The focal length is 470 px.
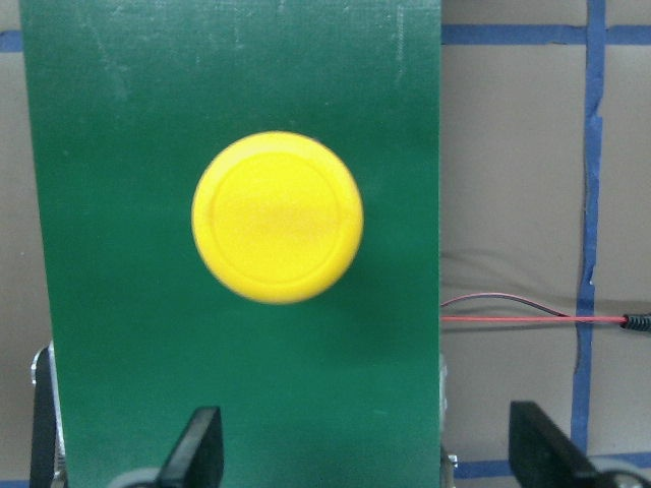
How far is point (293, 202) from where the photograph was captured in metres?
0.14

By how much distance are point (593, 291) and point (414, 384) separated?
0.14 metres

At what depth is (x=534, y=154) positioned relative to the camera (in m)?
0.25

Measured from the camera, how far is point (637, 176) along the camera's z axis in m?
0.25

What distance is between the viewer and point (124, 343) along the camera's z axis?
0.597 ft

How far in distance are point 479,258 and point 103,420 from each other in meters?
0.19

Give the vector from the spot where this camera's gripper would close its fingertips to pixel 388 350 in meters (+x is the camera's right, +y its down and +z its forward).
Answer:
(0.012, -0.016, 0.025)

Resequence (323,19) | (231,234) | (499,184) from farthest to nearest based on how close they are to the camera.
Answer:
1. (499,184)
2. (323,19)
3. (231,234)

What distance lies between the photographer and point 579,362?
264mm

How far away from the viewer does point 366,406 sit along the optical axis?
18.8 centimetres

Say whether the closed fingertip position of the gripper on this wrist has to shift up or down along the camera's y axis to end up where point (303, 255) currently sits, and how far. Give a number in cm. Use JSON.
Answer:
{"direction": "up", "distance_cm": 5.4}

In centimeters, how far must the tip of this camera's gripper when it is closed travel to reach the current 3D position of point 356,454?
4.1

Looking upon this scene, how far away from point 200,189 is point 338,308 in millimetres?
72

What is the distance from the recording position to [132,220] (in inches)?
6.95

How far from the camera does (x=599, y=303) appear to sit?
0.856 feet

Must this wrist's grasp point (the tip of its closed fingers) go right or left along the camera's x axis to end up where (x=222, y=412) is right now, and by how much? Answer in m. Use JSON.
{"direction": "left", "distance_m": 0.053}

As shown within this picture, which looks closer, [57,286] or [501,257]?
[57,286]

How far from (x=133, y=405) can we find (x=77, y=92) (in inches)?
4.73

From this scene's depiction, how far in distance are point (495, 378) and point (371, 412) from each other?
0.11 metres

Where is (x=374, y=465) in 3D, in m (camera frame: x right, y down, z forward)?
(0.019, 0.089, 0.191)

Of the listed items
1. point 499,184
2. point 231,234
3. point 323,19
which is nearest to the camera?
point 231,234

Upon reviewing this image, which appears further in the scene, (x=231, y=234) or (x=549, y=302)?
(x=549, y=302)

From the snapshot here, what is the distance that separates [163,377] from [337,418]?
0.07 m

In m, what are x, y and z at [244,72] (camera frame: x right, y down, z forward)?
(-0.030, -0.063, 0.172)

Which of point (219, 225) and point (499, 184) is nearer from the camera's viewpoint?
point (219, 225)

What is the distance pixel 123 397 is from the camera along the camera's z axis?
185mm

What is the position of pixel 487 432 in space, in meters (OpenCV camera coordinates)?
(0.091, 0.107, 0.268)
